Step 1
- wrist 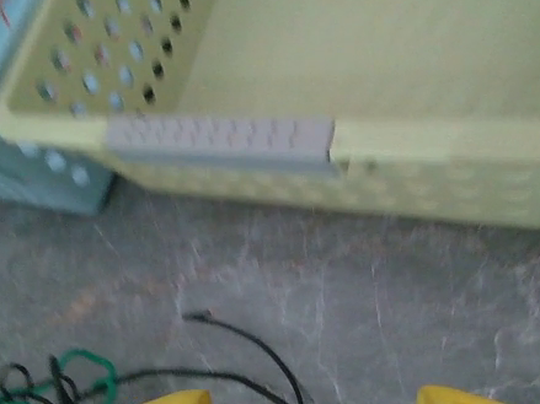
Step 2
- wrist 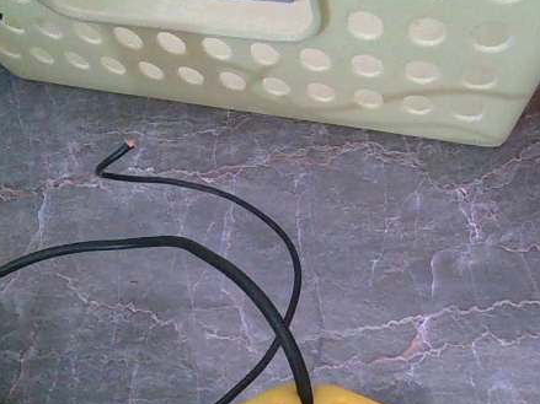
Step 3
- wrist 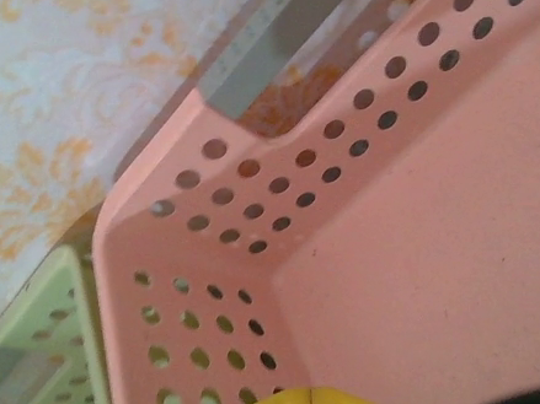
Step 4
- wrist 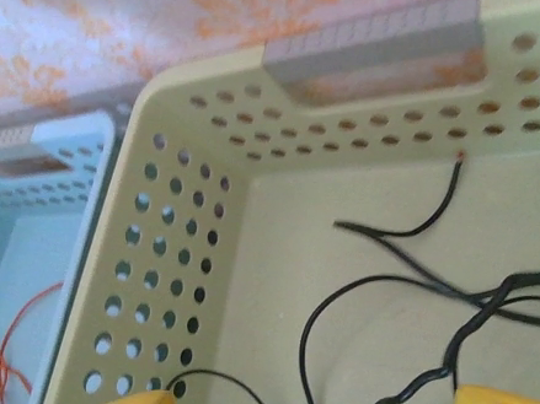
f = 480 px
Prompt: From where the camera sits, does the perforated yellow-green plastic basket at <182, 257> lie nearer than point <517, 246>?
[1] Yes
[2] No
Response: 2

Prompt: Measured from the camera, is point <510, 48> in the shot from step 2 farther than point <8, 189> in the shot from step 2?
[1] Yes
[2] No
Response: 2

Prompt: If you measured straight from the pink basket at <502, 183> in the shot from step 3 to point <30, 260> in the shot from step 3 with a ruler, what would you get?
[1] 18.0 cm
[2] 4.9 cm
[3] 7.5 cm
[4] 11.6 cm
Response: 1

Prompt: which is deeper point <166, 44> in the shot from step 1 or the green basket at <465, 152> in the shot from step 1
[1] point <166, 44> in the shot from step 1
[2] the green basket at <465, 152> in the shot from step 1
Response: 1

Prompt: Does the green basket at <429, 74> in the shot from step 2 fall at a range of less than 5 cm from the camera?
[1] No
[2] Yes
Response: 1

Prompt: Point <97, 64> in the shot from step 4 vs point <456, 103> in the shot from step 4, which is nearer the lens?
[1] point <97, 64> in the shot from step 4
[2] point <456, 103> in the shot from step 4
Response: 2

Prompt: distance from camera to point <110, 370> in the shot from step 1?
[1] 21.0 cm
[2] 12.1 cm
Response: 1

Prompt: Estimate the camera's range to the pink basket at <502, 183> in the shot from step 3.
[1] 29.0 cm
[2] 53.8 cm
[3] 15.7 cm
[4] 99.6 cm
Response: 3

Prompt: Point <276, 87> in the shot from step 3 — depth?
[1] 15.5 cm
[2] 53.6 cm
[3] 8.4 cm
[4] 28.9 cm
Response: 1

